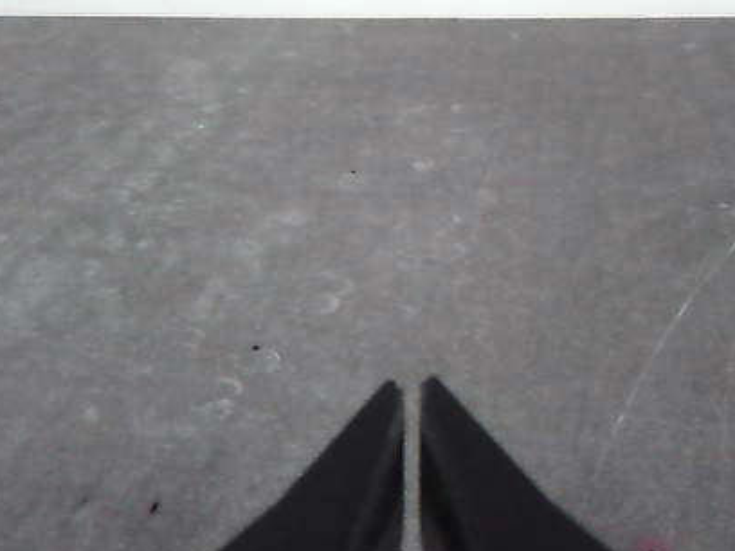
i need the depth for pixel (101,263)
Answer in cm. 40.6
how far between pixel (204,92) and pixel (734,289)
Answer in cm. 38.8
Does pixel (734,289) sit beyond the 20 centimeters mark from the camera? yes
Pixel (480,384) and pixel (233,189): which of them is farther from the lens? pixel (233,189)
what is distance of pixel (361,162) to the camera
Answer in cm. 48.7
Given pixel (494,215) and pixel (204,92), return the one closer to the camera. pixel (494,215)
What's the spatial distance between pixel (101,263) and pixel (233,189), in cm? 9.0
